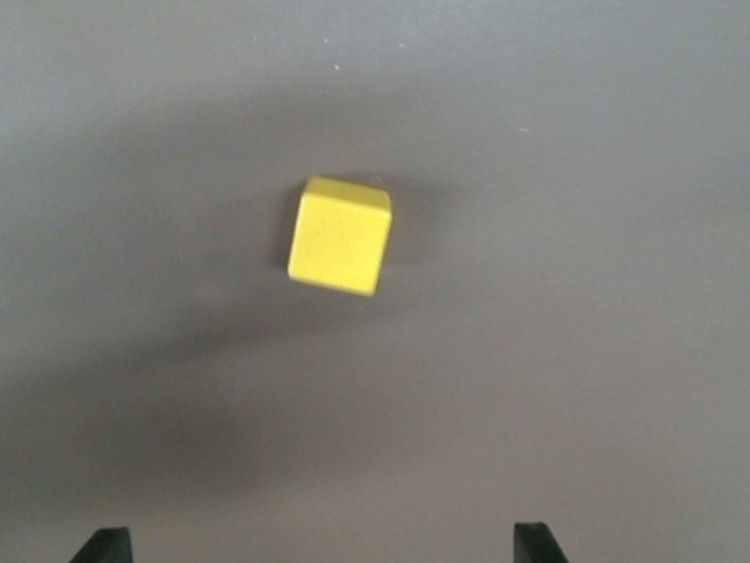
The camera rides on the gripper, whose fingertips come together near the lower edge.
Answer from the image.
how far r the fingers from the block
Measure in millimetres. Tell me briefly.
Looks like 226 millimeters.

